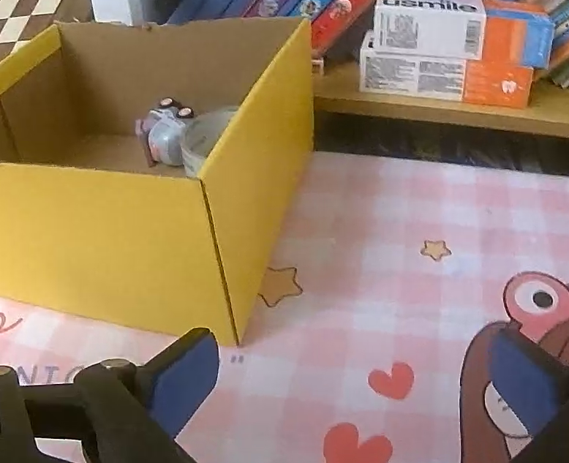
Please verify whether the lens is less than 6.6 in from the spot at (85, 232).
Nope.
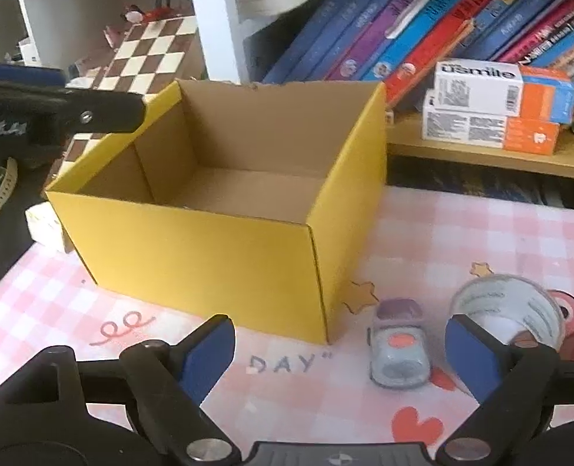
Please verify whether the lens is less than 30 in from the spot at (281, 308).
Yep.
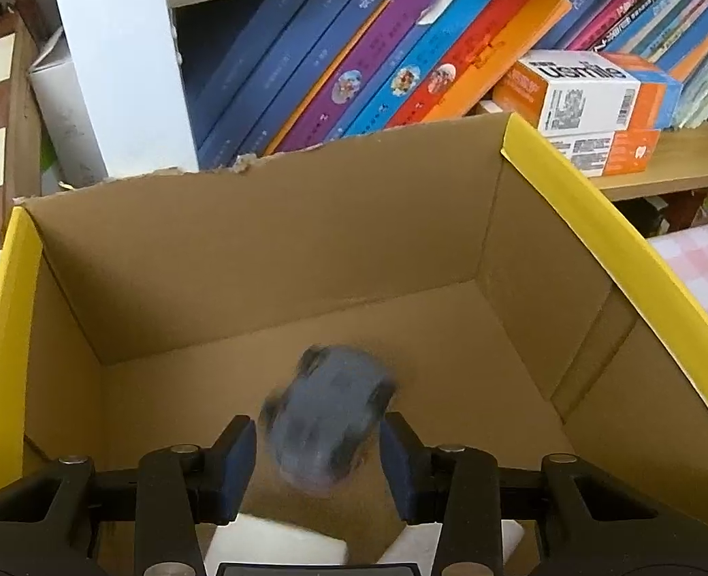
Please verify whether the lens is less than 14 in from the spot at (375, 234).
Yep.
